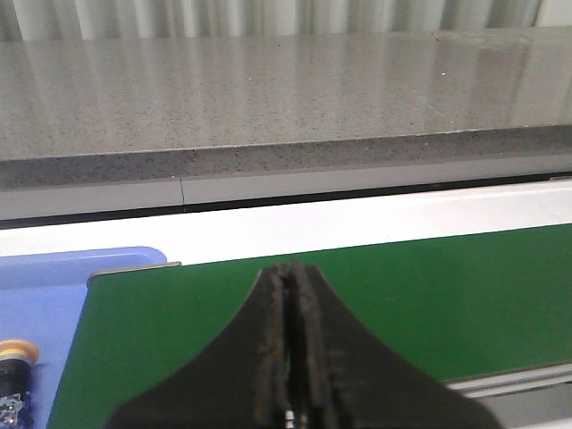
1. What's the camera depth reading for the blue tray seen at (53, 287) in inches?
17.9 in
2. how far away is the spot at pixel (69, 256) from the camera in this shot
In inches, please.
17.8 in
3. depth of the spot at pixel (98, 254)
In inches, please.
17.9 in
